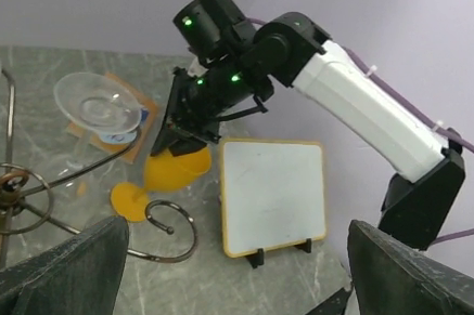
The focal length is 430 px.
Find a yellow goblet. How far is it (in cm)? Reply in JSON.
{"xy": [168, 173], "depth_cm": 63.1}
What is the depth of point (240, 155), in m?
0.770
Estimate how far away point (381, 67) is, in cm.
86.8
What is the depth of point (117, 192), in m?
0.720
